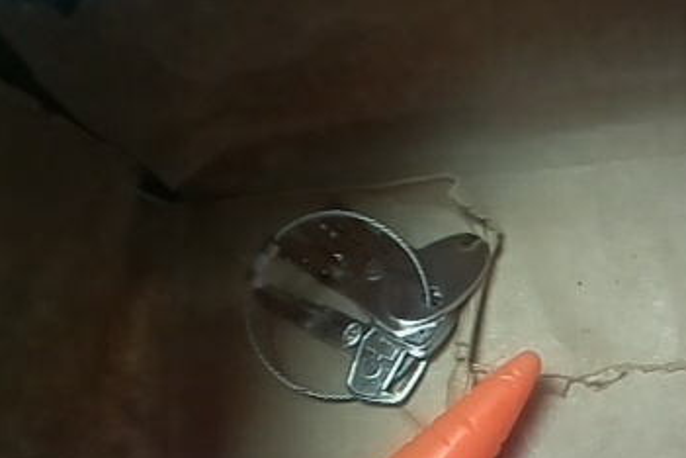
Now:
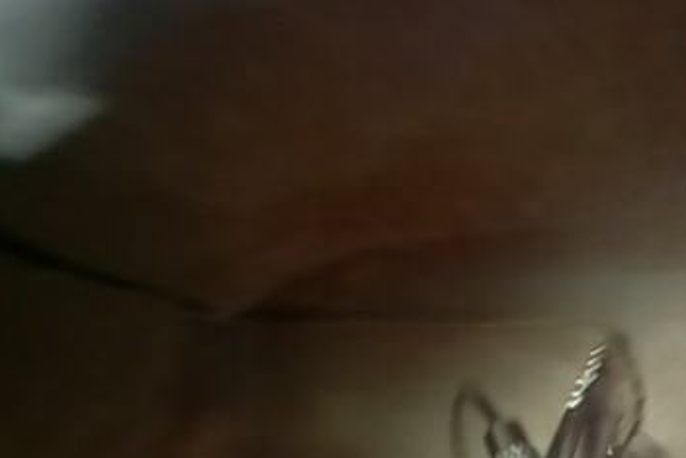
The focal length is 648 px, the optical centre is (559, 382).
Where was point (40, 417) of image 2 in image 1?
[38, 246]
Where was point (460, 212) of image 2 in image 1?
[356, 98]
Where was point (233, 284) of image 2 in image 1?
[177, 157]
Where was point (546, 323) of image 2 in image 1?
[427, 184]
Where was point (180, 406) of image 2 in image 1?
[131, 263]
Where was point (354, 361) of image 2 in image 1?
[274, 226]
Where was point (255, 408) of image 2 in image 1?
[189, 272]
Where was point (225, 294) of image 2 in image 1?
[169, 167]
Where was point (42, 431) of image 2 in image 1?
[39, 258]
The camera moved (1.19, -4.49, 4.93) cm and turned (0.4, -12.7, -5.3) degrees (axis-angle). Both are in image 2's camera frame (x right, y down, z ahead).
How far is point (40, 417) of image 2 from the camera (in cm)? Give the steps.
In image 1: (38, 246)
Lens distortion: too large to triangulate
Depth by eye ~ 10.9 cm
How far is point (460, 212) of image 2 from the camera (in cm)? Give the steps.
In image 1: (356, 98)
Lens distortion: small
Corrected for the turn = (356, 98) rotated by (-0.4, 12.7, 5.3) degrees = (531, 104)
Shift in y = 104 - 212 = -108 px
Pixels from centre = 104 - 382 = -278 px
Depth = (focal length * move down - pixels from centre * move ahead) / shift = (648 * (-4.49) - (-278) * 4.93) / (-108) = (-2909.52 - (-1370.54)) / (-108) = -1538.98 / (-108) = 14.2 cm
